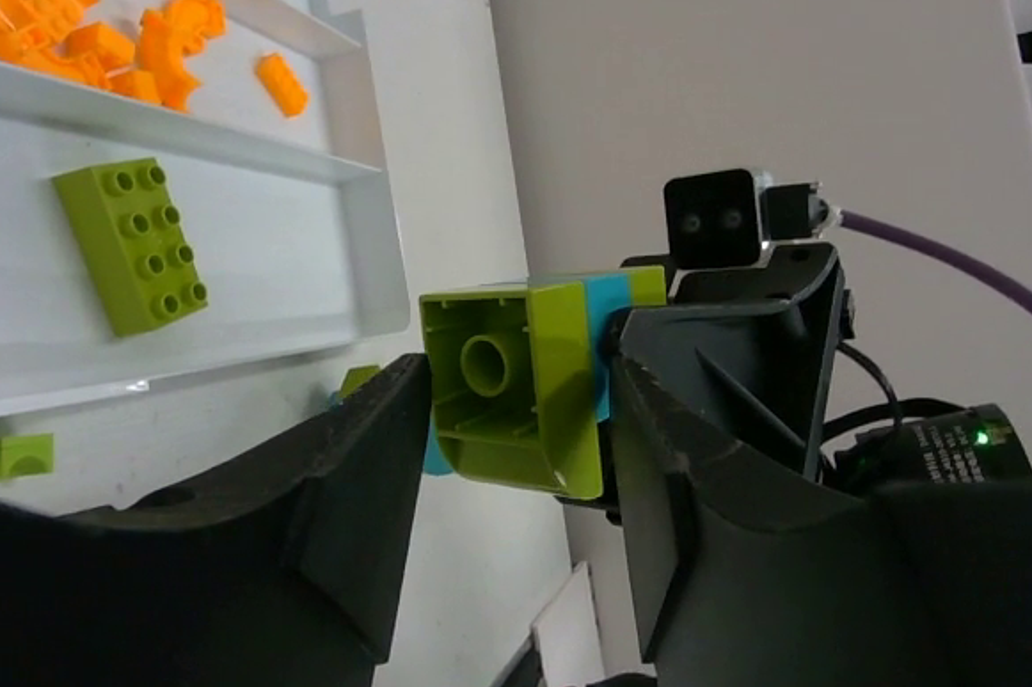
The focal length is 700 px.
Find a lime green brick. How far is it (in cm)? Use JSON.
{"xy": [123, 217], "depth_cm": 25.3}
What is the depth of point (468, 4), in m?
0.736
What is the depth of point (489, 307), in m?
0.152
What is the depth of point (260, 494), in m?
0.075
